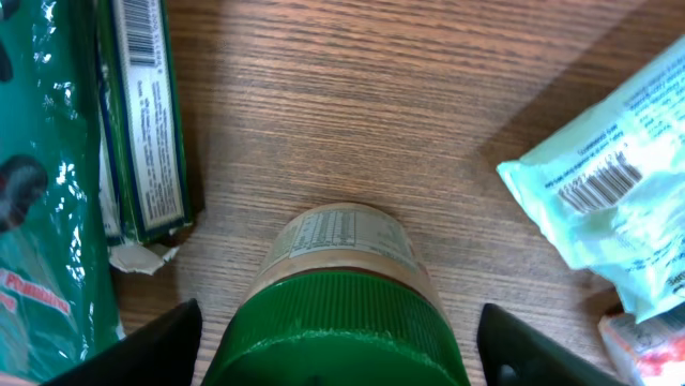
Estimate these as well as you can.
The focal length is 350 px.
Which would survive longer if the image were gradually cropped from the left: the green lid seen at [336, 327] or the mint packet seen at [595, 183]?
the mint packet
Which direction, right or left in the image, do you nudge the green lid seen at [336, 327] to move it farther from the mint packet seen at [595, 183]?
left
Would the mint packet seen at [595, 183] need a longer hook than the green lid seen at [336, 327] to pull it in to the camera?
yes
